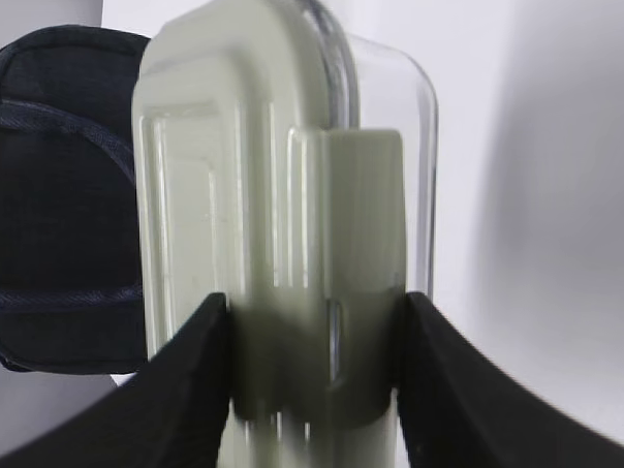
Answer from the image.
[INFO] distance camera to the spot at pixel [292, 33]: 9.1 centimetres
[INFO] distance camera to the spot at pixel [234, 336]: 10.8 centimetres
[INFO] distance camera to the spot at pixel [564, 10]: 21.7 centimetres
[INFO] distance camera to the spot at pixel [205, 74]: 10.9 centimetres
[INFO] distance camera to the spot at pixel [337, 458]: 10.0 centimetres
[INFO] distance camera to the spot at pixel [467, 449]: 6.9 centimetres
